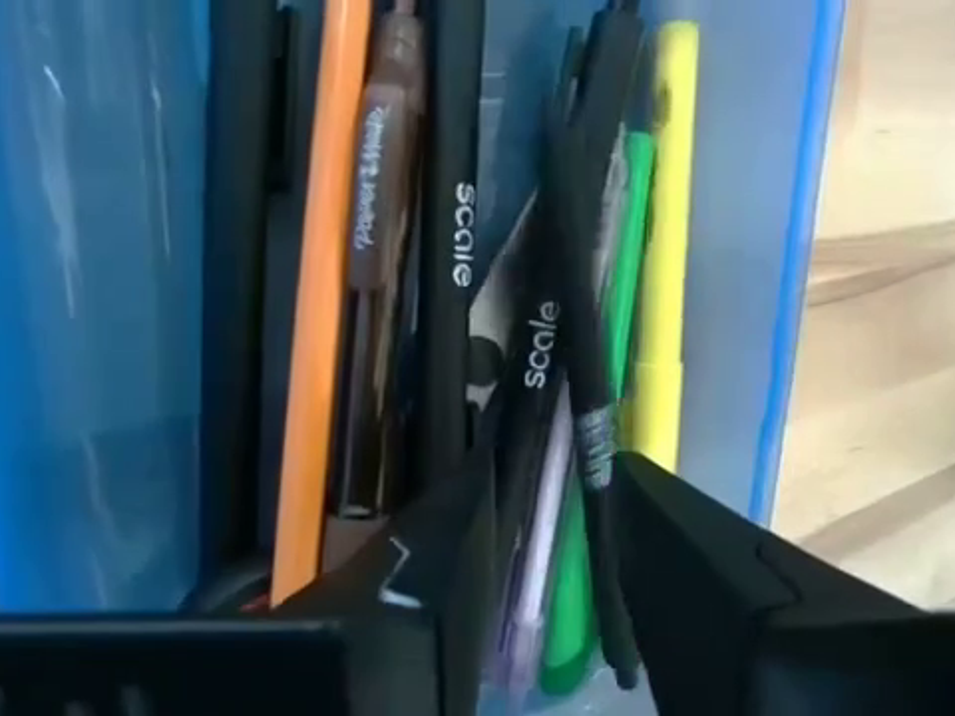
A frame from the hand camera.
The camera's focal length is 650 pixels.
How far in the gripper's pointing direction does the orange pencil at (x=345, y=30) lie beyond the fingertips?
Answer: roughly 3.1 centimeters
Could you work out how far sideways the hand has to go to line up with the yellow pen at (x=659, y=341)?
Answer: right 2.8 centimeters
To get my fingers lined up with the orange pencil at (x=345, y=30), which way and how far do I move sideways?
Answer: left 3.7 centimeters
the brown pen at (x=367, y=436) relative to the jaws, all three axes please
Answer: left 3.4 centimeters, up 0.1 centimeters and forward 1.4 centimeters
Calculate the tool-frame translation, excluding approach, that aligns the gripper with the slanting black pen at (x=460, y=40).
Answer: left 1.7 centimeters and up 7.2 centimeters
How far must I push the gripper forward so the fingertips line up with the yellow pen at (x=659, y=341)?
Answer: roughly 4.7 centimeters
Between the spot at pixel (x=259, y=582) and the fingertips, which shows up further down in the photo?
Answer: the spot at pixel (x=259, y=582)
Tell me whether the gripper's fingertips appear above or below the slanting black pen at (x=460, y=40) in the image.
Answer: below
